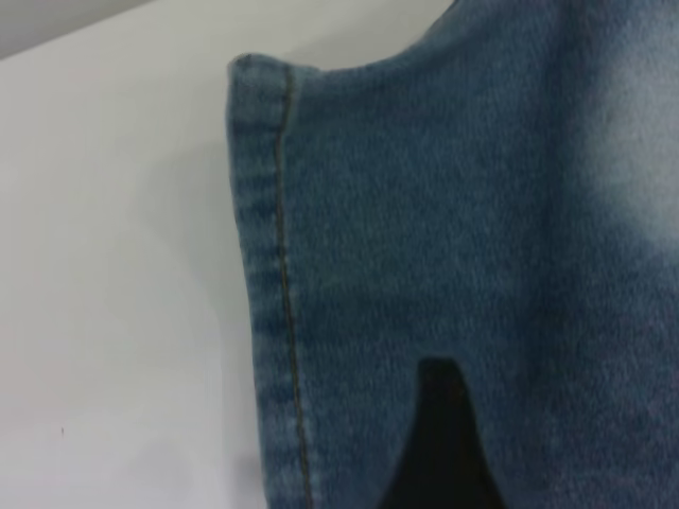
camera-to-hem located at (281, 265) distance: 22.3 cm
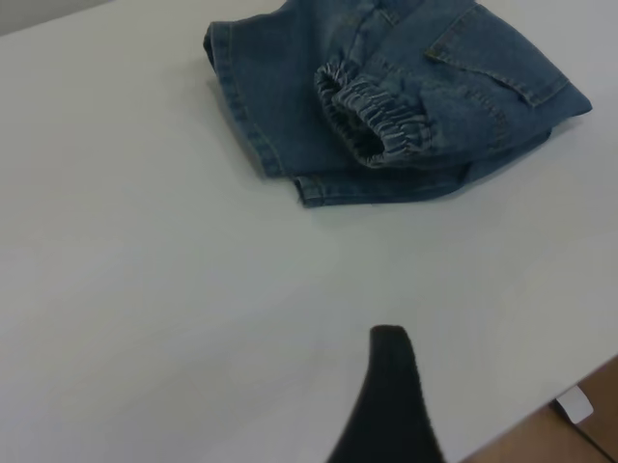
camera-to-pants located at (406, 97) distance: 48.8 cm
